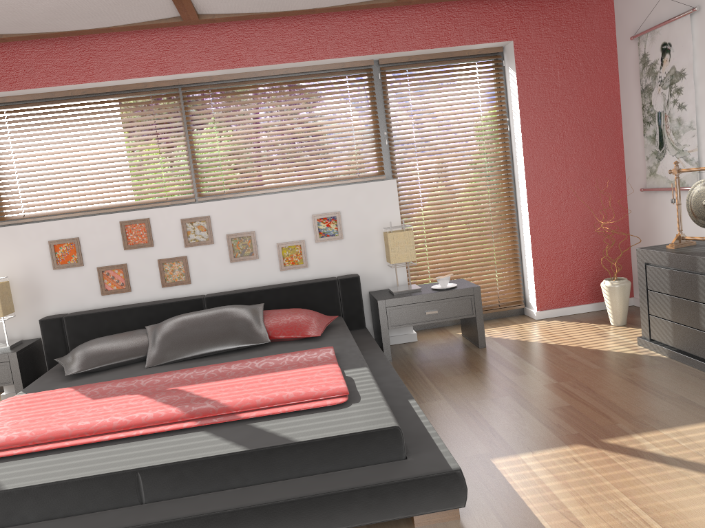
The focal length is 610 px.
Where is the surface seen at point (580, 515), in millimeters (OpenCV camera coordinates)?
(758, 836, 2027)

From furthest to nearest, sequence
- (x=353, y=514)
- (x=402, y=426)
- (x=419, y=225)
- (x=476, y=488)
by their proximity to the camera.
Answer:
1. (x=419, y=225)
2. (x=402, y=426)
3. (x=476, y=488)
4. (x=353, y=514)

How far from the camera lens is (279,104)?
4.51m

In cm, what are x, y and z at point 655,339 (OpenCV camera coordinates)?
(179, 45, 362)

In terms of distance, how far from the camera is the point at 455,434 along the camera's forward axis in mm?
2785

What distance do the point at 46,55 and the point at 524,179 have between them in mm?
3491

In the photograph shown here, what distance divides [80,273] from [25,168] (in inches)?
36.4

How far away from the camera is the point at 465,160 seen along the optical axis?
15.7ft

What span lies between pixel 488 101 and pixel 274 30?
5.52 ft

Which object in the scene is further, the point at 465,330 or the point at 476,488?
the point at 465,330

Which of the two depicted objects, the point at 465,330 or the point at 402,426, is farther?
the point at 465,330

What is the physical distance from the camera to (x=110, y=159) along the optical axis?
447cm

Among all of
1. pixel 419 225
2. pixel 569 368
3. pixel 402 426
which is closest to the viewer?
pixel 402 426

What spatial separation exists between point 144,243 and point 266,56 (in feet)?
5.13

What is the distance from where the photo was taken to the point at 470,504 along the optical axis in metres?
2.18

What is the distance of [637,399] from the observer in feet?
9.62

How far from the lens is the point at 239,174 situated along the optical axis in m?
4.54

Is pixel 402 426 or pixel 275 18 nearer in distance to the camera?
pixel 402 426

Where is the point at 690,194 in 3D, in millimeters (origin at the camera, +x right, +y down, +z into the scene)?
(1899, -392, 3425)

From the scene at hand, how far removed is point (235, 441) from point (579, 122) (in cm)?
363

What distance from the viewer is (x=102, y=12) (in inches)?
137

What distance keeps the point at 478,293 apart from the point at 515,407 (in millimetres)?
1179

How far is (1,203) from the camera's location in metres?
4.36
